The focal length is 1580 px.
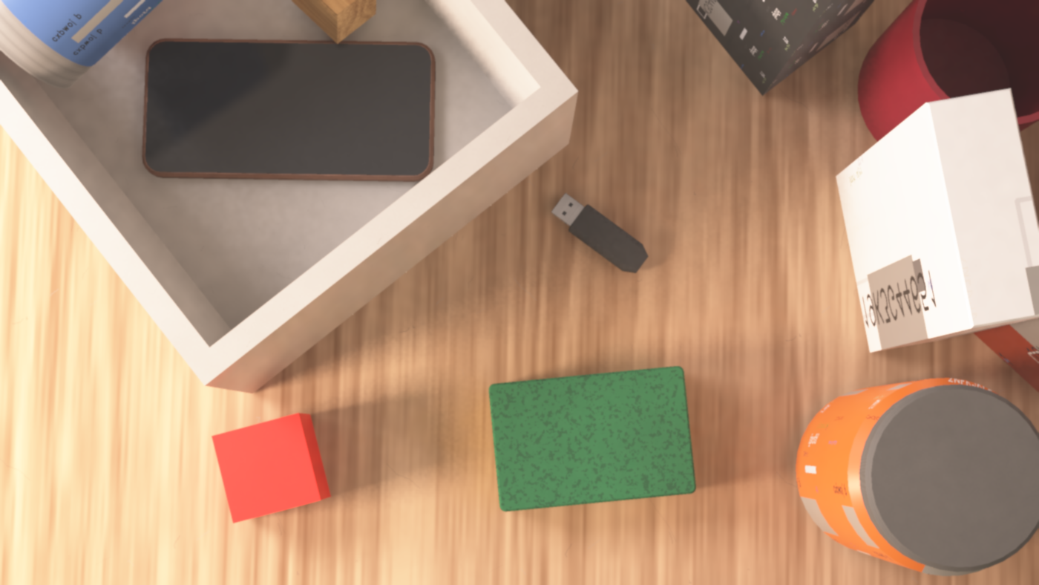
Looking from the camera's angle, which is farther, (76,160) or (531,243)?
(531,243)

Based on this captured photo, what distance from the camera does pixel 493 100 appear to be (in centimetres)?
78.7

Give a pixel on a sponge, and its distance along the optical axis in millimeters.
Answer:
[591,439], 739 millimeters

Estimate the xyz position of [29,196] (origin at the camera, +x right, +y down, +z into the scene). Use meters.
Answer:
(-0.244, -0.048, 0.785)

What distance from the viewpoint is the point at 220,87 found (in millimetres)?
779

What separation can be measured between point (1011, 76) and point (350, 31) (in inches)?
12.94

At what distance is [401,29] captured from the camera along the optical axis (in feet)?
2.59

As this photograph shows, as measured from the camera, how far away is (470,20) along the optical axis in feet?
2.32

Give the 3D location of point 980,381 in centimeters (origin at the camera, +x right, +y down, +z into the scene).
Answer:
(22.8, 4.4, 77.8)

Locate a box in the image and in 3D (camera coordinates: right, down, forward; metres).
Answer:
(943,224), at (0.166, -0.027, 0.618)

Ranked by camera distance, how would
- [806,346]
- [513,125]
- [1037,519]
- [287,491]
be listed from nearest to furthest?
[1037,519]
[513,125]
[287,491]
[806,346]

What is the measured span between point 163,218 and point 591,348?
22.1cm

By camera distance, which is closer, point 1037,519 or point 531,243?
point 1037,519

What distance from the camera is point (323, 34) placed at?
790mm

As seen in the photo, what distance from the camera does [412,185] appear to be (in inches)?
30.83

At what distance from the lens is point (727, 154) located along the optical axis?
0.79m

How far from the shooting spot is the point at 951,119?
2.007ft

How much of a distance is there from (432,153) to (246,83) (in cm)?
9.9

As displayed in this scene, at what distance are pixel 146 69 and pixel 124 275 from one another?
6.27 inches
